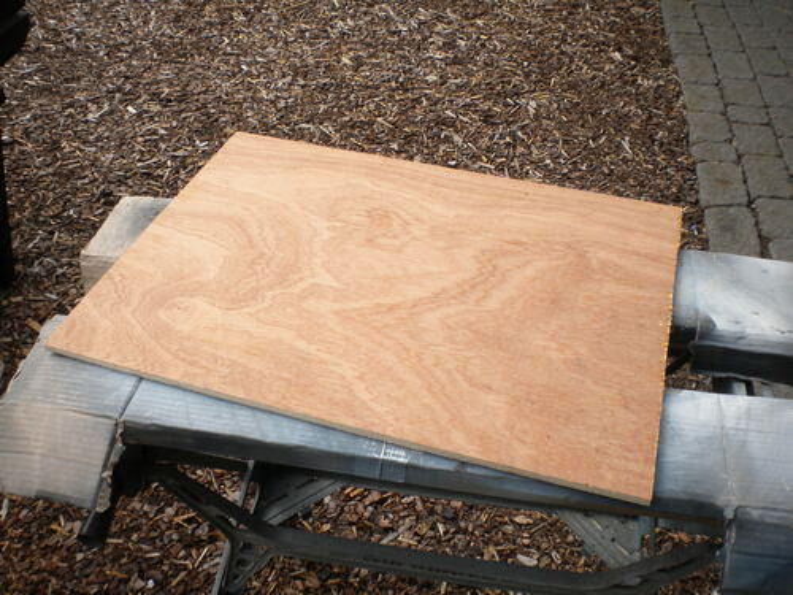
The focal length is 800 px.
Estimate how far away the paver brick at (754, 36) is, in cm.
341.9
